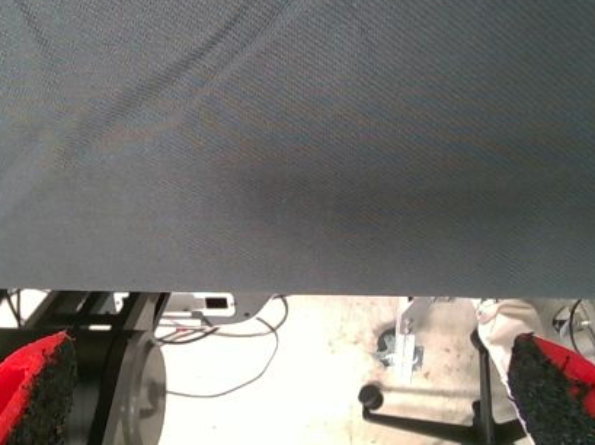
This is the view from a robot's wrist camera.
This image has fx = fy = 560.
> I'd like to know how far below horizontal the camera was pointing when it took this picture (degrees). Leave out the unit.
53
